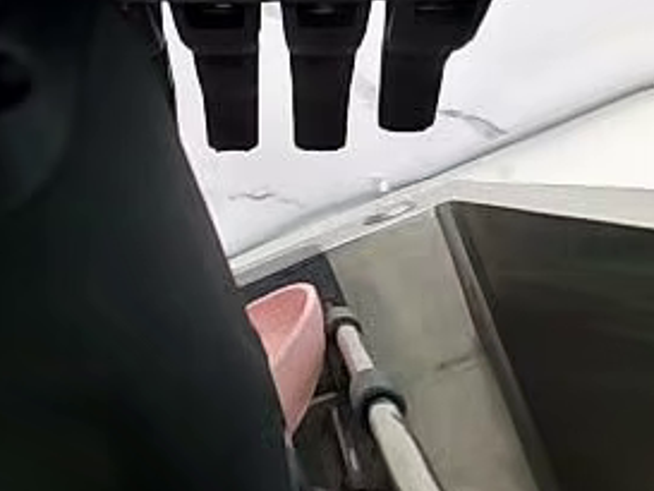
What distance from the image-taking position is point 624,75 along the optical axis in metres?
0.51

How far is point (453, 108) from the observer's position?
507 mm

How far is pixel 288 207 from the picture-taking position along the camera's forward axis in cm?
50.7

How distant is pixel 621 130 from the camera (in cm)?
49.0

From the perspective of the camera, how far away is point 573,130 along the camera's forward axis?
49.9cm

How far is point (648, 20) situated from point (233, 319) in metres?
0.53

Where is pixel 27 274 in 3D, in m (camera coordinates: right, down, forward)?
(-0.023, 0.002, 0.053)

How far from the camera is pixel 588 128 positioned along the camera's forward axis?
0.50m

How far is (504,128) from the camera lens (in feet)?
1.68

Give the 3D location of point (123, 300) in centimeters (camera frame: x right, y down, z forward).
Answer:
(-1.7, 0.4, 5.8)

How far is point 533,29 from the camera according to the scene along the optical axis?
50.5 cm

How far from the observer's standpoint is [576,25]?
0.51m

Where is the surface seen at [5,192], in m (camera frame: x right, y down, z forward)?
(-0.023, -0.004, 0.051)

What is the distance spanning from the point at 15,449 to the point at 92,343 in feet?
0.04
